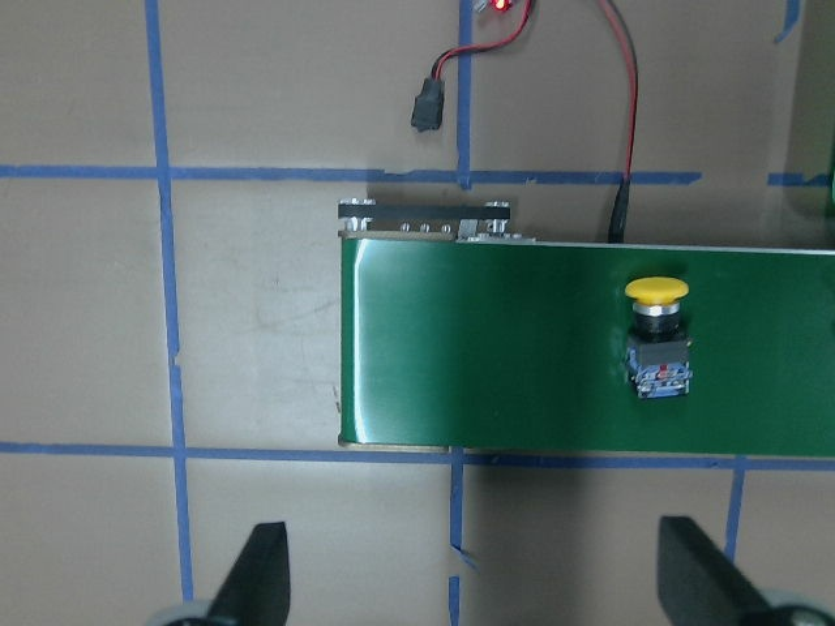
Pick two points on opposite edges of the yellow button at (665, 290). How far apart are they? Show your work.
Physical size ≈ 4.1 cm
Edge pixels: (625, 290), (688, 290)
Apparent size = 688 - 625 = 63 px
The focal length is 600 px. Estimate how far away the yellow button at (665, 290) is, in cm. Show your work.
Depth = focal length * physical size / apparent size = 600 * 4.1 / 63 = 39.0 cm
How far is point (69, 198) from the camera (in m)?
0.487
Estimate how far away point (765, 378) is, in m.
0.428
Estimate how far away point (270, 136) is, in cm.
47.4
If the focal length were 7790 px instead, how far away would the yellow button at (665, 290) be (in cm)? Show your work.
Depth = focal length * physical size / apparent size = 7790 * 4.1 / 63 = 507.0 cm
